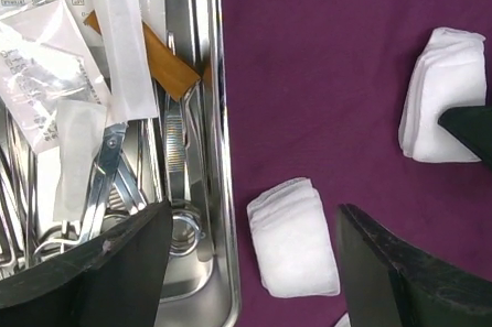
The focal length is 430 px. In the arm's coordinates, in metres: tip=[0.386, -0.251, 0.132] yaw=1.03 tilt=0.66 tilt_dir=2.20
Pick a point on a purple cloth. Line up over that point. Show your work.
Purple cloth: pixel (330, 20)
Where the gripper would land: (214, 155)
Gap right in the image ≈ 0.078 m
Gap up in the image ≈ 0.066 m
Image right, in the arm's axes = (cos(yaw), sin(yaw)) = (cos(1.03), sin(1.03)) = (0.515, 0.857)
Image up, in the arm's axes = (-sin(yaw), cos(yaw)) = (-0.857, 0.515)
Move = gap right · image right + gap up · image up = 0.078 · (0.515, 0.857) + 0.066 · (-0.857, 0.515) = (-0.016, 0.101) m
Target = tip + move = (0.386, -0.251) + (-0.016, 0.101) = (0.370, -0.150) m
Length of the move = √((-0.016)² + 0.101²) = 0.102 m
Already lined up (within 0.02 m)? 0.102 ≥ 0.02, so no
